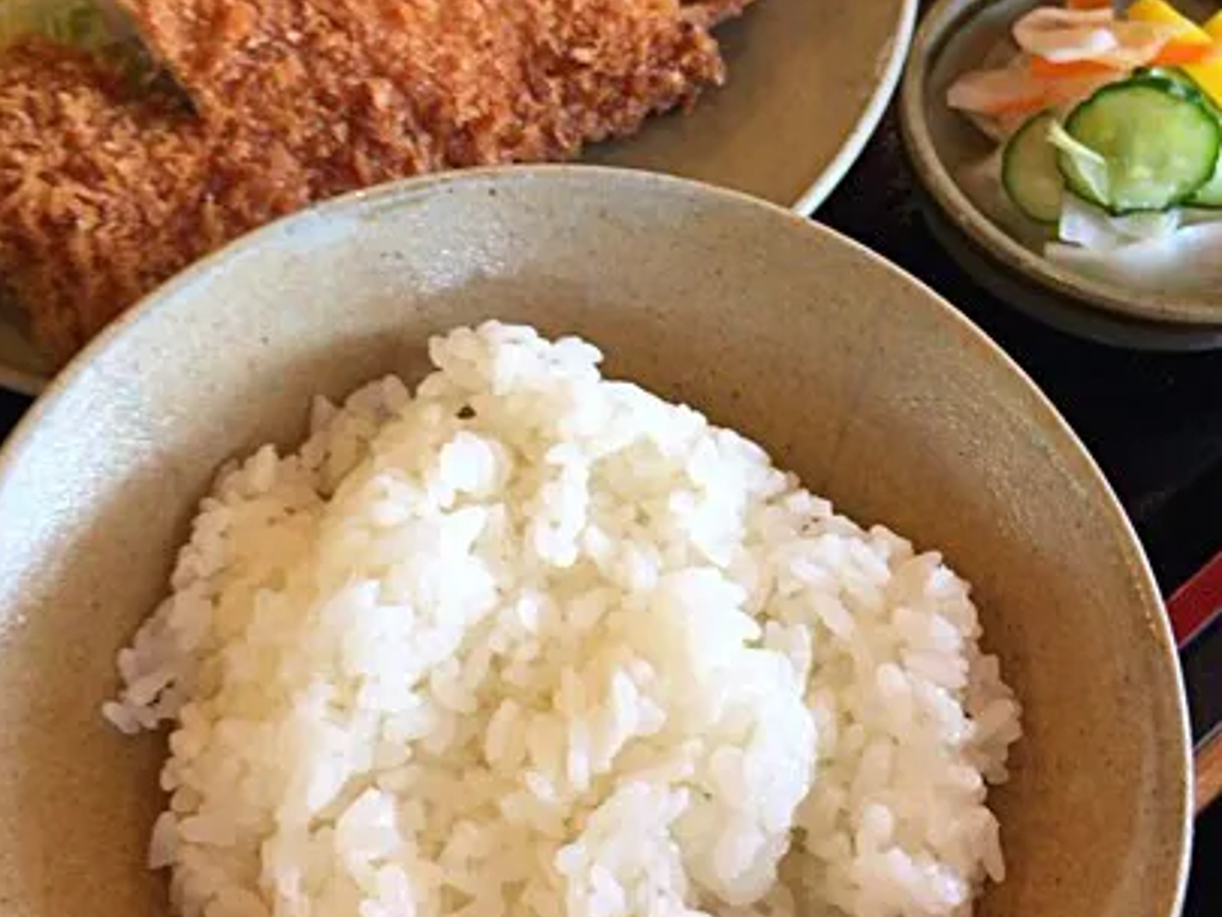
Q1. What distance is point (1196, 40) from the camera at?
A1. The camera is separated from point (1196, 40) by 17.8 in.

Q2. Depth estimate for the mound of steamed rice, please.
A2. From where the picture was taken, the mound of steamed rice is about 13.4 in away.

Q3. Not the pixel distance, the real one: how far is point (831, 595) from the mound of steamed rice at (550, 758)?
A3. The vector from point (831, 595) to the mound of steamed rice at (550, 758) has a length of 1.8 in.

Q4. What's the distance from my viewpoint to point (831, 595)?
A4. By my estimate, point (831, 595) is 14.1 in from the camera.

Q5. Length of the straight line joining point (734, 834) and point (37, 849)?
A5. The direct distance between point (734, 834) and point (37, 849) works out to 3.4 in.

